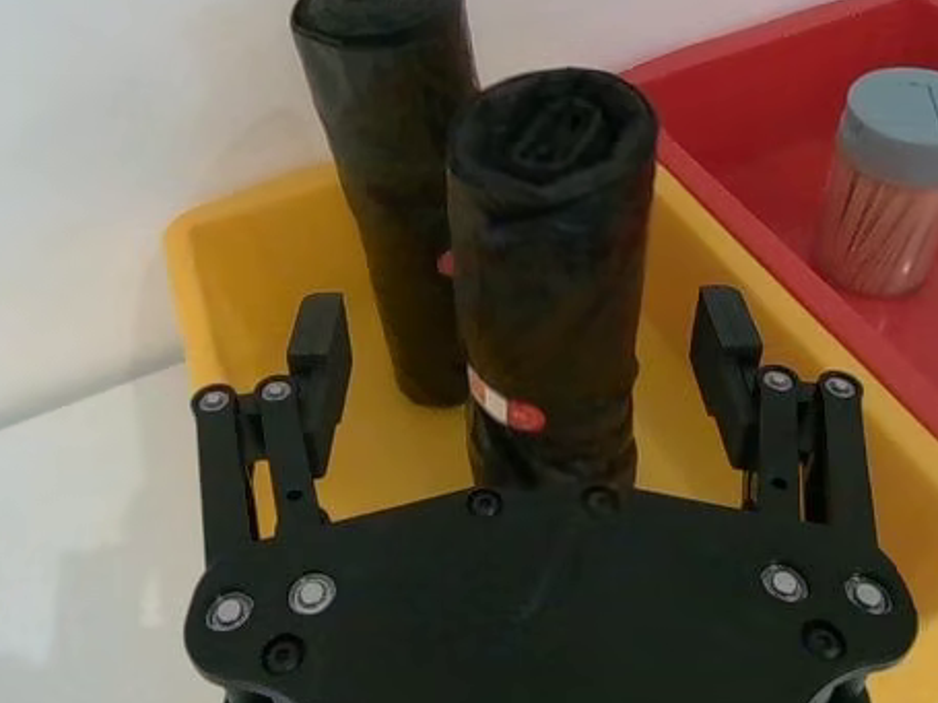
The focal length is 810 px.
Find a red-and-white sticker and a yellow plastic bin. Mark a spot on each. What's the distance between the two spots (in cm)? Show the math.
Red-and-white sticker: at (526, 419), depth ≈ 19.9 cm
Yellow plastic bin: at (246, 254), depth ≈ 32.5 cm
Offset in the image plane ≈ 11.5 cm
Depth offset = 32.5 − 19.9 = 12.6 cm
Distance = √(offset in the image plane² + depth offset²) = √(11.5² + 12.6²) = 17.1 cm
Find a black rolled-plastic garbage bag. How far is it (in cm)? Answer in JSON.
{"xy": [380, 27], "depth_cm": 21.2}
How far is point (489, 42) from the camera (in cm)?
33.5
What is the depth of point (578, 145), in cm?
17.1
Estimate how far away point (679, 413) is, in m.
0.311
